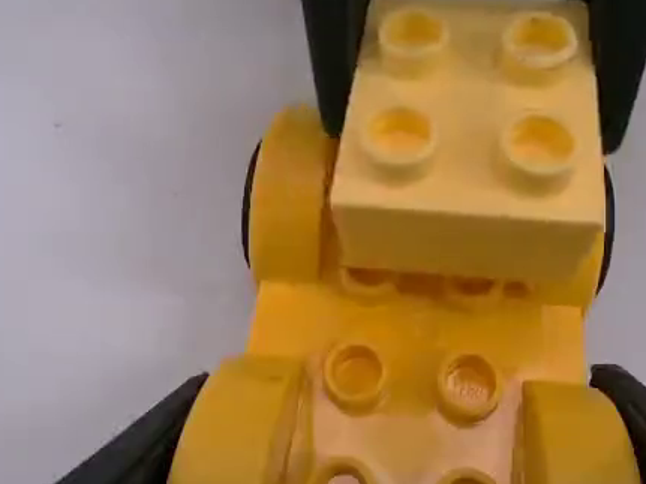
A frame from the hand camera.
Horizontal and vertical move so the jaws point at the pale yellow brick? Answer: Right 9 mm, up 49 mm.
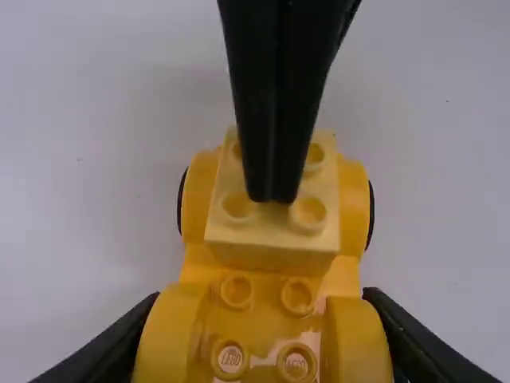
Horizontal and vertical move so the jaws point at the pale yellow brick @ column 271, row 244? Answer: Right 2 mm, up 30 mm.
